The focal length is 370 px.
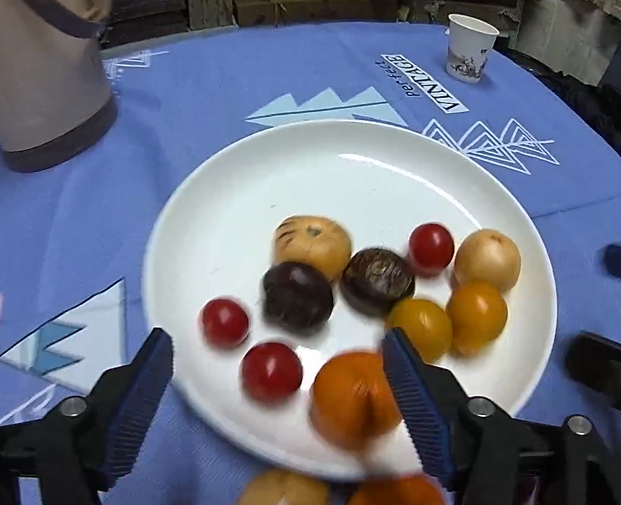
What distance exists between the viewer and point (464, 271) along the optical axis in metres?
0.210

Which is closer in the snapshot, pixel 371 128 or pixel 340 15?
pixel 371 128

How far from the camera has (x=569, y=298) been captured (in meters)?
0.235

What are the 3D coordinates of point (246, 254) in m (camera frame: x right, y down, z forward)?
(-0.042, 0.002, 0.243)

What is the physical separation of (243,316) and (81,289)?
5.22 inches

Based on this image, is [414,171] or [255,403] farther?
[414,171]

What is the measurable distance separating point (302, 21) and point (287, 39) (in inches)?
32.05

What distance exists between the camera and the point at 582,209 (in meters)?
0.295

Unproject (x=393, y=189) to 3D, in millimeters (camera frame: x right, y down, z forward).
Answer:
(66, -49, 283)

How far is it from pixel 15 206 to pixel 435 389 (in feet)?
1.246

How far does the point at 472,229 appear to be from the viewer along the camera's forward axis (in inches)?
10.24

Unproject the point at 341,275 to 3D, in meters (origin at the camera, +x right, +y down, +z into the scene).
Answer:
(0.019, 0.014, 0.226)

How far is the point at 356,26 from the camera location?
55.5cm

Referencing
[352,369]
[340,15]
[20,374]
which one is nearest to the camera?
[352,369]

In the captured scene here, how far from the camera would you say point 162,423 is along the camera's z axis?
178 millimetres

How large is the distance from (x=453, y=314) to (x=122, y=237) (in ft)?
0.776

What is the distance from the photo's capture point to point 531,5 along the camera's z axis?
1205mm

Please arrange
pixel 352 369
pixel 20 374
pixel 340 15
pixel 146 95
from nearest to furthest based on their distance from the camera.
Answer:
pixel 352 369 < pixel 20 374 < pixel 146 95 < pixel 340 15

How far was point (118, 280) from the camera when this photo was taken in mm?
234

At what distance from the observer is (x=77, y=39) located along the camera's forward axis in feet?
0.845

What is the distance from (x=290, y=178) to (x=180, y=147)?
0.125m

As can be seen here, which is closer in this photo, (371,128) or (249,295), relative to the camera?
(249,295)

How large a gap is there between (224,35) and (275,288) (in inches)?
19.53
